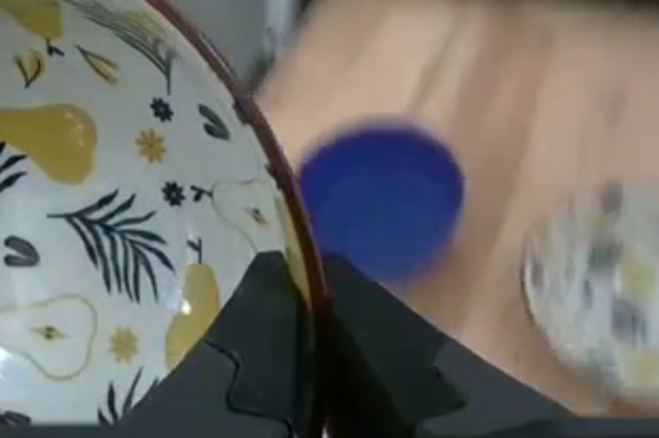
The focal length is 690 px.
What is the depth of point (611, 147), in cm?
45.6
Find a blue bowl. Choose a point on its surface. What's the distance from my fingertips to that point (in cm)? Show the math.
Where the fingertips would meet: pixel (302, 276), depth ≈ 10.9 cm
Blue bowl: pixel (382, 178), depth ≈ 49.7 cm
Forward = object depth - fingertip depth = 49.7 - 10.9 = 38.8 cm
Right of the fingertips ≈ 9.5 cm
Down from the fingertips ≈ -0.4 cm
Straight-line distance = √(forward² + right² + down²) = √(38.8² + 9.5² + (-0.4)²) = 39.9 cm
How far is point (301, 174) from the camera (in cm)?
48.8
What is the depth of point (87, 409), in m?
0.14
